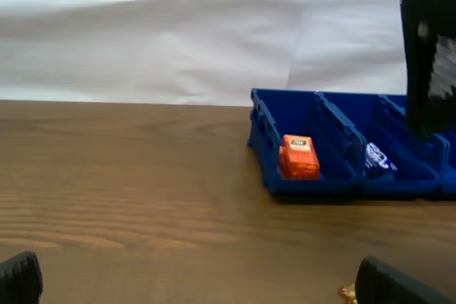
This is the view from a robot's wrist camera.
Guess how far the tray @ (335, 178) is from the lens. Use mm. 404 millimetres
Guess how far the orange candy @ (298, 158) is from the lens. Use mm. 392 millimetres
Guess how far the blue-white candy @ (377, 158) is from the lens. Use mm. 422 millimetres
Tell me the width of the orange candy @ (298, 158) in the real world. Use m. 0.046 metres
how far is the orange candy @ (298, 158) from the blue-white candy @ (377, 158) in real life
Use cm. 11.8 centimetres
